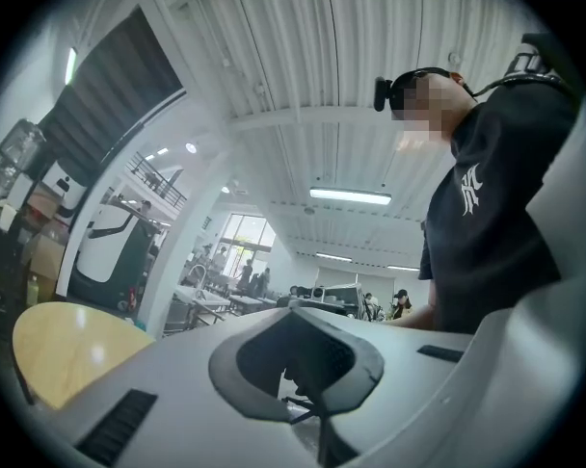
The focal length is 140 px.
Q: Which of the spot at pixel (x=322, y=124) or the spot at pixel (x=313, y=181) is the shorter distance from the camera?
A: spot at pixel (x=322, y=124)
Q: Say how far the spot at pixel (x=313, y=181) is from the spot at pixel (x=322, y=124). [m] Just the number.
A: 0.99
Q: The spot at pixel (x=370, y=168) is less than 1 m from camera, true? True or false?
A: false
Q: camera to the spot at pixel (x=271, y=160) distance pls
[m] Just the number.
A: 2.18
